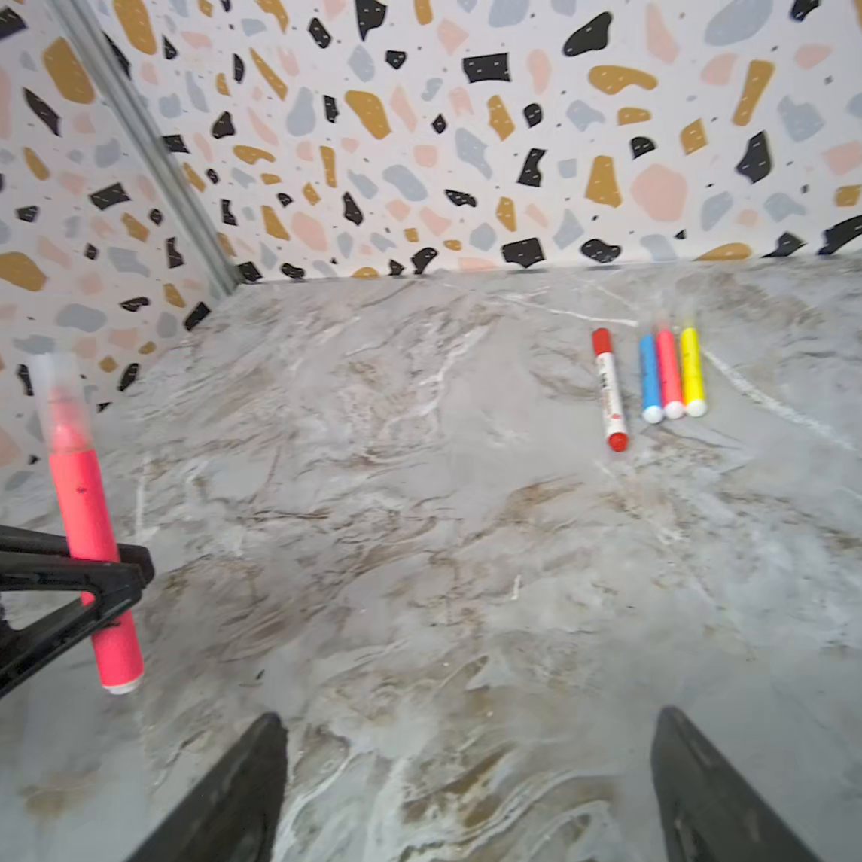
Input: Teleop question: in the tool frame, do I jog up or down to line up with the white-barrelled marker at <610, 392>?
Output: down
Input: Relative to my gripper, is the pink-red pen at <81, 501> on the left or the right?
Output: left
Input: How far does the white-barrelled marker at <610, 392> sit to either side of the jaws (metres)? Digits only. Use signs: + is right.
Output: +0.122
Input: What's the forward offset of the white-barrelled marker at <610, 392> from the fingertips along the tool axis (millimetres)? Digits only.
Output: 335
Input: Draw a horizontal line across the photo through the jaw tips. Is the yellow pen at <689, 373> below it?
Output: no
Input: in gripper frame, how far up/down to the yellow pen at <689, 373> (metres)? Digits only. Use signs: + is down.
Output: +0.050
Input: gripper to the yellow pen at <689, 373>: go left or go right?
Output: right
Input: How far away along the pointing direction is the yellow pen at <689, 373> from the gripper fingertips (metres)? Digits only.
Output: 0.337
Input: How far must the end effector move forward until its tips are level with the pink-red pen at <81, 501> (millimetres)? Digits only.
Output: 107
